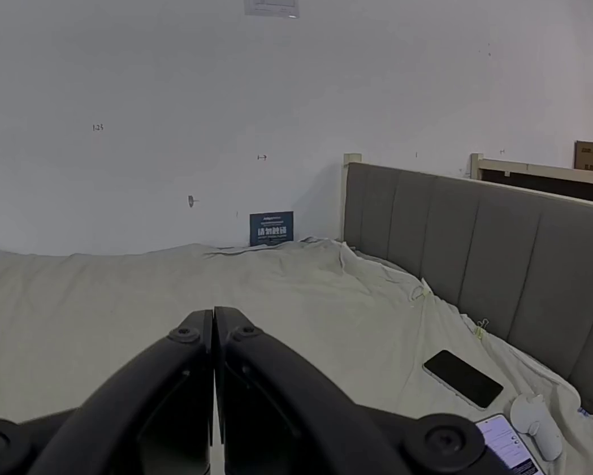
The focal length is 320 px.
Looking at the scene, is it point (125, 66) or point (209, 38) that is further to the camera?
point (209, 38)

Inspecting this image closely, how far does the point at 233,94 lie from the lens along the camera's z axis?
1.065 metres

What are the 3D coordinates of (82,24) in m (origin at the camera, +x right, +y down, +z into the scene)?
(-0.743, -0.749, 0.783)

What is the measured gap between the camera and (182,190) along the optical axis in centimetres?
110.1

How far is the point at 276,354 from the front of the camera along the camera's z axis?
0.083m

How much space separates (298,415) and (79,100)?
1.215 m

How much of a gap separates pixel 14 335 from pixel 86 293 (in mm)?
247

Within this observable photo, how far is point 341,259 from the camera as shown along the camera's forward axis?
1.013m

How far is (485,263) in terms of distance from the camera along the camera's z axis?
24.06 inches

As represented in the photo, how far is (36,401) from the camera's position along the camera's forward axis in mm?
357

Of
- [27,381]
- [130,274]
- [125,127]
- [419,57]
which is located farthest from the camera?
[419,57]

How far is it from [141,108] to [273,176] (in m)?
0.553

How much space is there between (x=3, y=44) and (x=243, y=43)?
3.166 feet

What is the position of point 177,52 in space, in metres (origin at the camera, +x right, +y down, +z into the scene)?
(-0.403, -0.653, 0.947)

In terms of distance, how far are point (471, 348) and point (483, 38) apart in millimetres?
1685

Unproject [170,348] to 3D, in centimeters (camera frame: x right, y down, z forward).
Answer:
(-3.3, 3.2, 8.2)

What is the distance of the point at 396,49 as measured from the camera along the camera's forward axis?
1.240 m

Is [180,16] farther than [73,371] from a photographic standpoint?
Yes

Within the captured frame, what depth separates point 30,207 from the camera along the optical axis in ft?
2.986

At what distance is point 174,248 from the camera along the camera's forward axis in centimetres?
112.5

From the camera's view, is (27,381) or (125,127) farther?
(125,127)

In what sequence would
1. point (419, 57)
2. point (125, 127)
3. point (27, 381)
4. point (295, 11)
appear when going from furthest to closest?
point (419, 57)
point (295, 11)
point (125, 127)
point (27, 381)

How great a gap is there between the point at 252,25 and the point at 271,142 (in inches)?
18.04
